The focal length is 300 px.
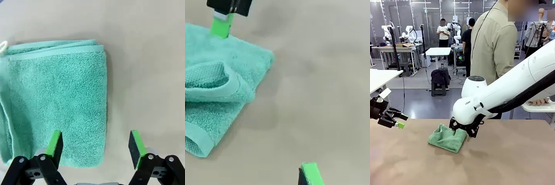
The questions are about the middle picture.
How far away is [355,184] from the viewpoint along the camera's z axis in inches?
13.03

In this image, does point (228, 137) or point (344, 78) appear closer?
point (228, 137)

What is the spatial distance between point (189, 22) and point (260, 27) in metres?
0.117

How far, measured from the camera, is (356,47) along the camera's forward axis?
49.2 cm

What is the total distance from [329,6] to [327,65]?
171 millimetres

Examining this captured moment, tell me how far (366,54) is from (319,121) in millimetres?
176

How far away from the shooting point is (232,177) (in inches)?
12.14

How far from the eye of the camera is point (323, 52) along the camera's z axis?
0.466m

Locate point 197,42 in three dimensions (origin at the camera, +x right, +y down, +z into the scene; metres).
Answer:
(-0.116, -0.073, 0.422)

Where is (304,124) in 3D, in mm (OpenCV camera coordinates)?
(35, 39, 372)

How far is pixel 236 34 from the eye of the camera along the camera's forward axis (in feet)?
1.503

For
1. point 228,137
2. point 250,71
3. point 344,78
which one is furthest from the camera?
point 344,78

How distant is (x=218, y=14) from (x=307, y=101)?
0.162 m

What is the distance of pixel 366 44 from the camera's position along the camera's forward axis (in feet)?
1.652

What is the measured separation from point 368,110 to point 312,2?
25.8 centimetres

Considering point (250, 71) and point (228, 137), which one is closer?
point (228, 137)

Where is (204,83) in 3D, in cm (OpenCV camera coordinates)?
(-9.2, -1.1, 36.6)

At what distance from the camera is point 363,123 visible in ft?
1.285

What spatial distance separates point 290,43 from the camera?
1.525ft

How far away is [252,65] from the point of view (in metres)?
0.408

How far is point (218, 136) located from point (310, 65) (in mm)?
184

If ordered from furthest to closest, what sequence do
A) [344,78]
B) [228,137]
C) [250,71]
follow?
[344,78], [250,71], [228,137]
